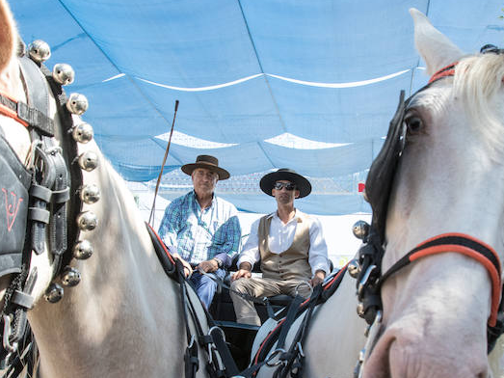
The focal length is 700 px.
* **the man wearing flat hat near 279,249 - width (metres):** 0.59
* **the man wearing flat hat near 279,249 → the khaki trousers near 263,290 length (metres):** 0.38
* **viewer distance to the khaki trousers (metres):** 4.62
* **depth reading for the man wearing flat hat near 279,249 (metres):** 4.86
